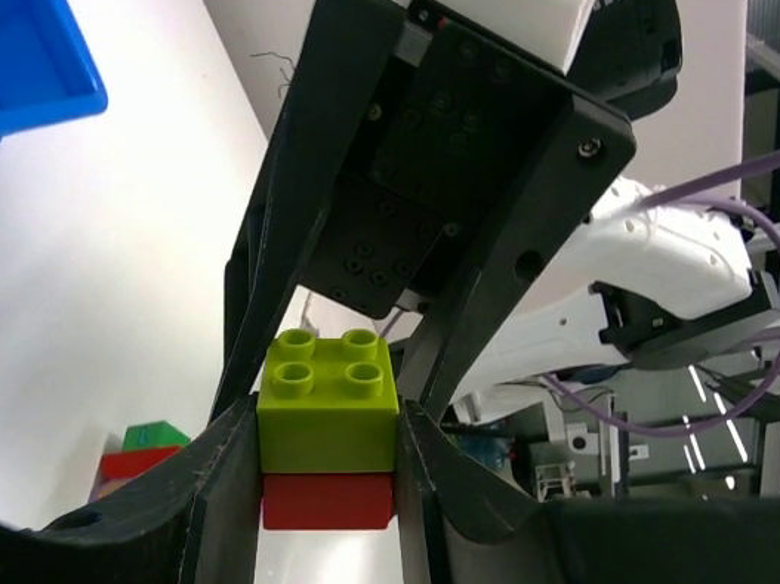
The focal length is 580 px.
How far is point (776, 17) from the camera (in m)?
3.546
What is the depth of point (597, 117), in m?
0.150
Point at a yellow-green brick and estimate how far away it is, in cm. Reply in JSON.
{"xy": [329, 410], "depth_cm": 12.7}
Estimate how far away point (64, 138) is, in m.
0.407
